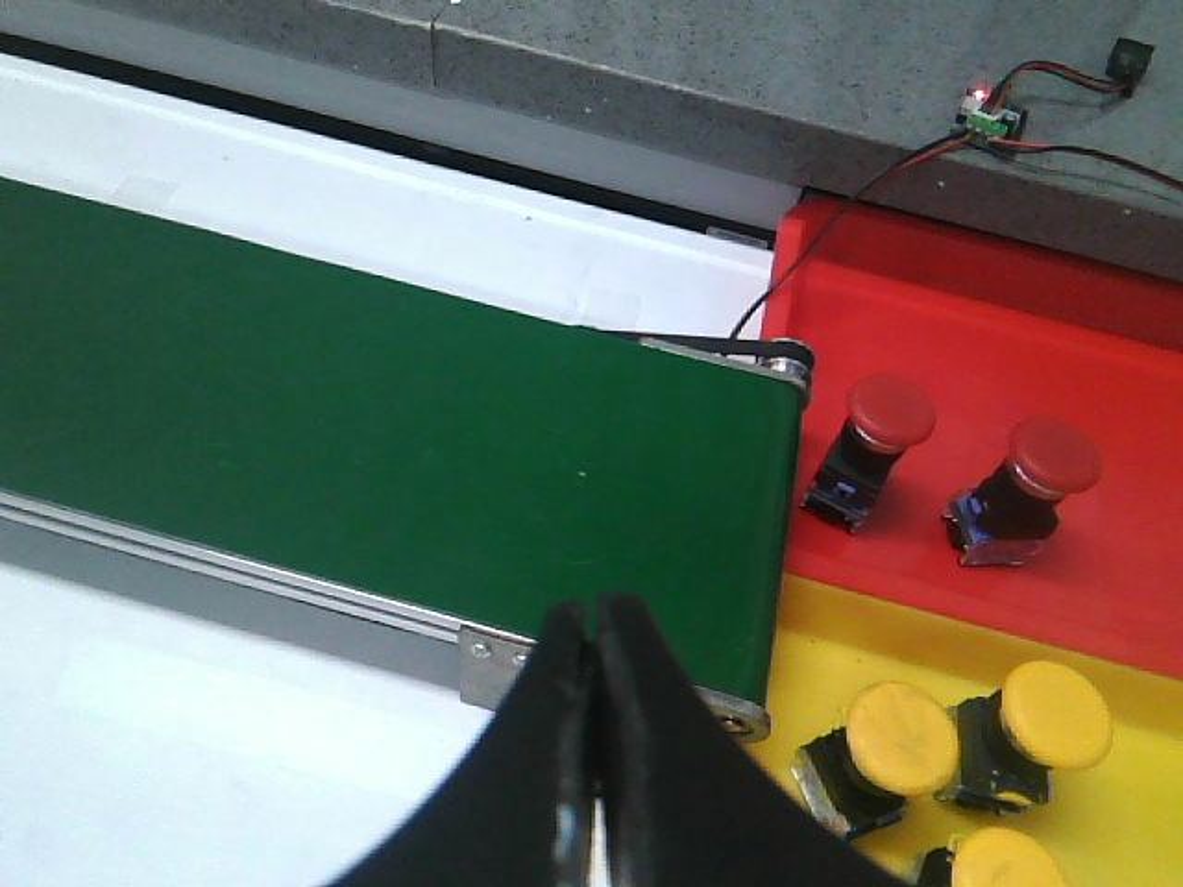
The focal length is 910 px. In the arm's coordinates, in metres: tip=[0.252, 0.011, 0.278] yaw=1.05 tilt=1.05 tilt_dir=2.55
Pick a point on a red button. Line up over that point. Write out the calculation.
Red button: at (890, 407)
Going straight down, the gripper lands: below the picture
Offset right in the picture ≈ 0.146 m
Offset up in the picture ≈ 0.202 m
Picture right, in the arm's axes = (cos(yaw), sin(yaw)) = (cos(1.05), sin(1.05)) = (0.498, 0.867)
Picture up, in the arm's axes = (-sin(yaw), cos(yaw)) = (-0.867, 0.498)
Move = offset right · picture right + offset up · picture up = 0.146 · (0.498, 0.867) + 0.202 · (-0.867, 0.498) = (-0.102, 0.227) m
New position = tip + move = (0.252, 0.011) + (-0.102, 0.227) = (0.150, 0.238) m
Distance to move = √((-0.102)² + 0.227²) = 0.249 m
Lined up before the move (within 0.02 m)? 0.249 ≥ 0.02, so no
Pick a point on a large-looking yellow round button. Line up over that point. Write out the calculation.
Large-looking yellow round button: at (901, 738)
Going straight down, the gripper lands: below the picture
Offset right in the picture ≈ 0.120 m
Offset up in the picture ≈ 0.063 m
Picture right, in the arm's axes = (cos(yaw), sin(yaw)) = (cos(1.05), sin(1.05)) = (0.498, 0.867)
Picture up, in the arm's axes = (-sin(yaw), cos(yaw)) = (-0.867, 0.498)
Move = offset right · picture right + offset up · picture up = 0.120 · (0.498, 0.867) + 0.063 · (-0.867, 0.498) = (0.005, 0.135) m
New position = tip + move = (0.252, 0.011) + (0.005, 0.135) = (0.257, 0.146) m
Distance to move = √(0.005² + 0.135²) = 0.135 m
Lined up before the move (within 0.02 m)? 0.135 ≥ 0.02, so no
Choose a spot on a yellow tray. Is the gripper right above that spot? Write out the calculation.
Yellow tray: at (1106, 823)
Going straight down, the gripper lands: below the picture
Offset right in the picture ≈ 0.235 m
Offset up in the picture ≈ 0.061 m
Picture right, in the arm's axes = (cos(yaw), sin(yaw)) = (cos(1.05), sin(1.05)) = (0.498, 0.867)
Picture up, in the arm's axes = (-sin(yaw), cos(yaw)) = (-0.867, 0.498)
Move = offset right · picture right + offset up · picture up = 0.235 · (0.498, 0.867) + 0.061 · (-0.867, 0.498) = (0.064, 0.234) m
New position = tip + move = (0.252, 0.011) + (0.064, 0.234) = (0.316, 0.245) m
Distance to move = √(0.064² + 0.234²) = 0.243 m
Lined up (within 0.02 m)? 0.243 ≥ 0.02, so no
